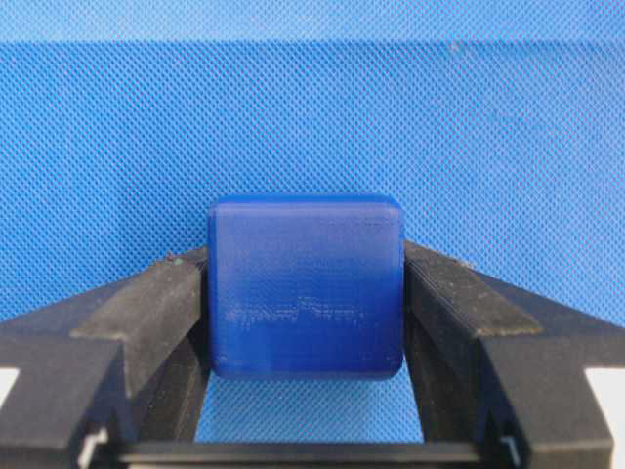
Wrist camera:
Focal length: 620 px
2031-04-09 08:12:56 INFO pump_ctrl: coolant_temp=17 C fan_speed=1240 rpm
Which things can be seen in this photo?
A glossy blue block, a dark two-fingered gripper and a blue textured fabric surface are in view.
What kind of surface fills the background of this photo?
Blue textured fabric
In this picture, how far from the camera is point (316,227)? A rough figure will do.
~0.13 m
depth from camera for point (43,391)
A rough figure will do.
~0.09 m
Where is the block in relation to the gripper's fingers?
Between the two fingers
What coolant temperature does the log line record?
The log line records a coolant temperature of 17 C.
